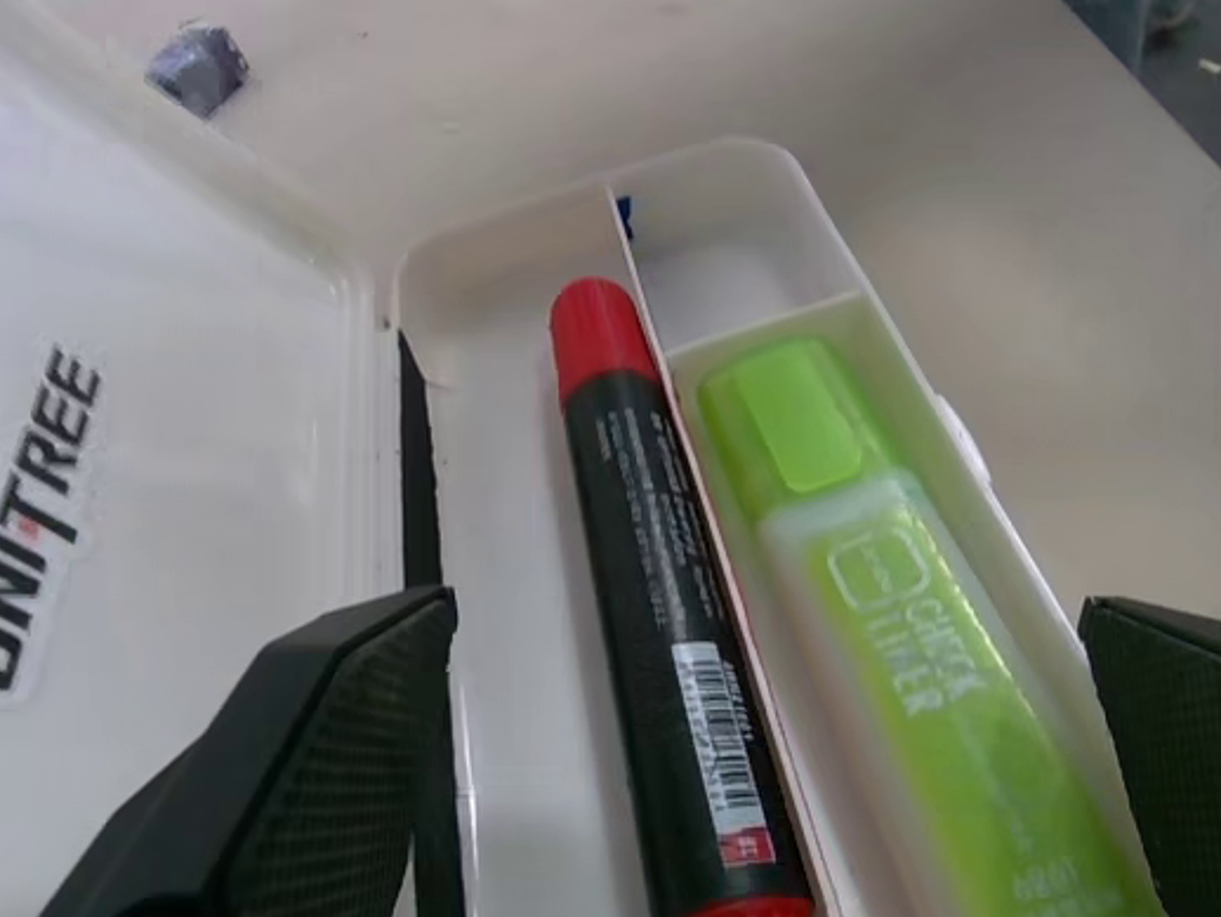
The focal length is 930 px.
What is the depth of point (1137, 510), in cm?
14.7
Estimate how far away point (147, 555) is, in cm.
11.9
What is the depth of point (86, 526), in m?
0.114
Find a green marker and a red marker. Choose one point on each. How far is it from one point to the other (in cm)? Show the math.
Green marker: at (946, 701), depth ≈ 11.3 cm
Red marker: at (670, 706), depth ≈ 11.8 cm
Gap across the image ≈ 3.4 cm
Depth gap = 11.8 - 11.3 = 0.5 cm
Distance = √(gap across the image² + depth gap²) = √(3.4² + 0.5²) = 3.4 cm
